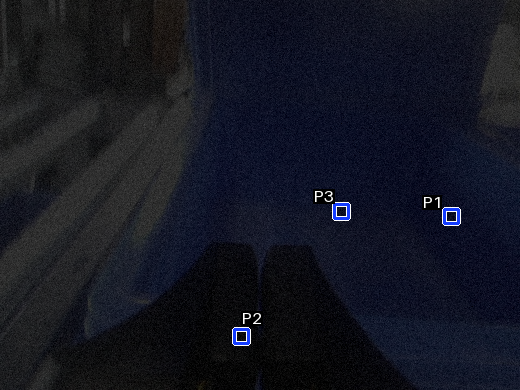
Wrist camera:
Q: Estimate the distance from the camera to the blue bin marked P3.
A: 25.2 inches
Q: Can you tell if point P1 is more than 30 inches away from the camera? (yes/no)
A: No
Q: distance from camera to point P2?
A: 3.2 inches
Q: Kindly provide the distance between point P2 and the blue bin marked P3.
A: 22.8 inches
